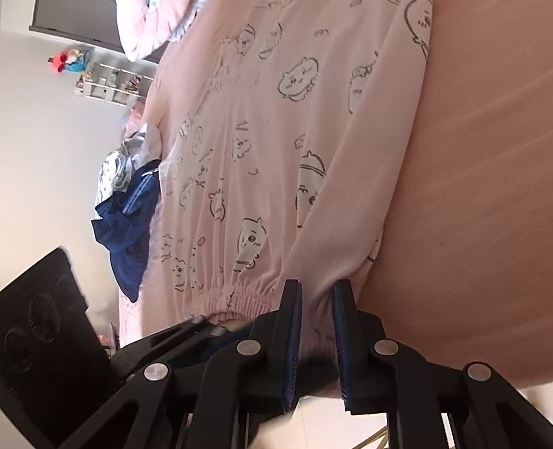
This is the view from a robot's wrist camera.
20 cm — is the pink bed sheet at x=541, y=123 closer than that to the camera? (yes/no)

Yes

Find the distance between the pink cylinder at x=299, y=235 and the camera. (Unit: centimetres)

No pink cylinder visible

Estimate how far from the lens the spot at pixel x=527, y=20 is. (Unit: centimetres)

6.9

